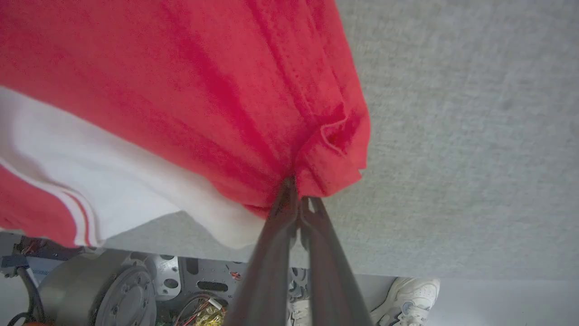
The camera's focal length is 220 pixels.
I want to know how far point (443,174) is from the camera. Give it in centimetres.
10.7 cm.
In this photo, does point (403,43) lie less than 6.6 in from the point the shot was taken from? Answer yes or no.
Yes.
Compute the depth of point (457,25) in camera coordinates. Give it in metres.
Around 0.080 m.
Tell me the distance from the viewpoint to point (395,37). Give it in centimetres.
I'd estimate 8.3 cm.
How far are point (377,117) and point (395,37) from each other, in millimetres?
About 31 mm apart.
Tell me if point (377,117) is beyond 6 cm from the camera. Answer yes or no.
Yes.
